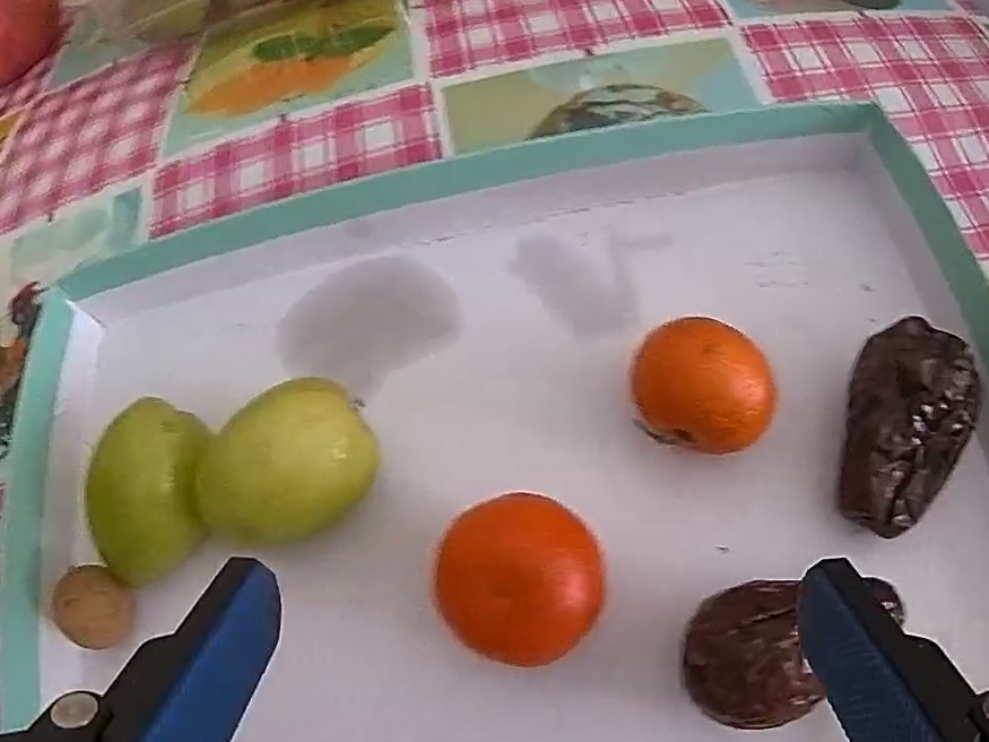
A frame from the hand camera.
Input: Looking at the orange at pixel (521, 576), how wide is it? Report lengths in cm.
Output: 3.6
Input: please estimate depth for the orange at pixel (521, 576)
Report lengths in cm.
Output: 14.0
